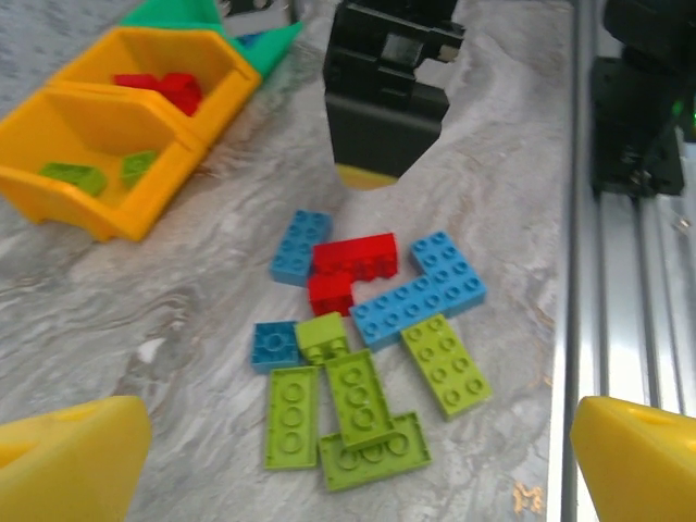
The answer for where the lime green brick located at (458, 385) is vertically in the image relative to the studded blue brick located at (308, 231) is down.
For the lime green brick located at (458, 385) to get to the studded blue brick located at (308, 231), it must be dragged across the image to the left.
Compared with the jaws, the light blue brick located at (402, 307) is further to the right in the image.
